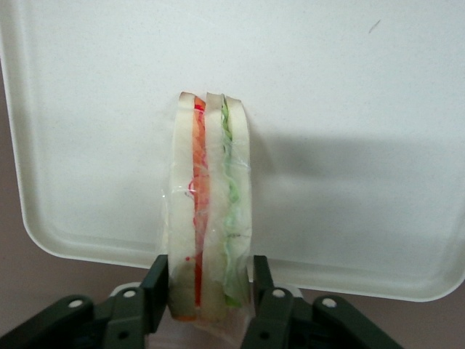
* **the tray at <349, 87> left-right relation to gripper:** Right
* **Cam view up-or-down from the gripper's centerline for the tray at <349, 87>:** Up
* **the sandwich at <209, 211> fingertip range:** 4 centimetres
